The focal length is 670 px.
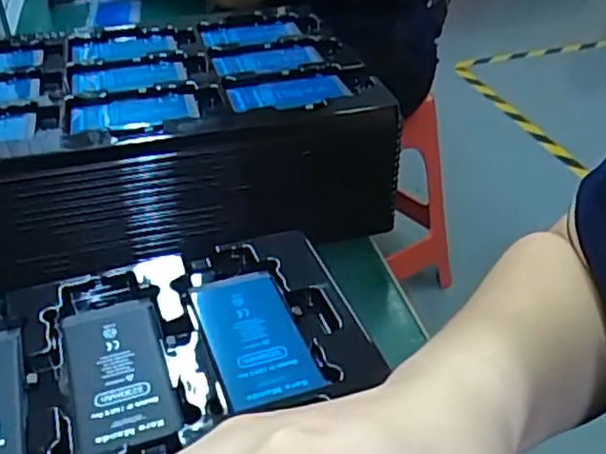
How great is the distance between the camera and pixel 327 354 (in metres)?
0.300

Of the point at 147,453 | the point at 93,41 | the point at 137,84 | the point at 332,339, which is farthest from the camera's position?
the point at 93,41

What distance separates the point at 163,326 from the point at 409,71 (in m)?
0.889

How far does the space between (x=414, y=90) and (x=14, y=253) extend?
33.33 inches

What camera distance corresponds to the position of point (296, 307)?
1.089ft

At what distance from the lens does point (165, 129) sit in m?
0.429

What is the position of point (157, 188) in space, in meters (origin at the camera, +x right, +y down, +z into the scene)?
(-0.094, -0.025, 0.431)

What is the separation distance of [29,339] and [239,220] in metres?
0.183

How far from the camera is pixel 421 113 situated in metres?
1.198

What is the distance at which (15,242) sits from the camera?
0.424 metres

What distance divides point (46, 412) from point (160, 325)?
66 mm

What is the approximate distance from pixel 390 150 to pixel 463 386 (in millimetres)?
265

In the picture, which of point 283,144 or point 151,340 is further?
point 283,144

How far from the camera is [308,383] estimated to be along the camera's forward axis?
11.56 inches

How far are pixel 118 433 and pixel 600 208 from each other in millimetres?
239

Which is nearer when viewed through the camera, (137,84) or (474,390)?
(474,390)

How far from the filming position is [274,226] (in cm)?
47.1

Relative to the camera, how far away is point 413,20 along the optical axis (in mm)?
1115

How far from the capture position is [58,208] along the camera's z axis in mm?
419

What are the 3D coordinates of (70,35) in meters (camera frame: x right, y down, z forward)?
(-0.196, -0.161, 0.553)

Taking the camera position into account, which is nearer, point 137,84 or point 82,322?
point 82,322

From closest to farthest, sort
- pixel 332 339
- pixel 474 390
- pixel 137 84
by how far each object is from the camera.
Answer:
pixel 474 390 < pixel 332 339 < pixel 137 84

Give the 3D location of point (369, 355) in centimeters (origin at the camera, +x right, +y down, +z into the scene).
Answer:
(2.9, 5.6, 29.8)
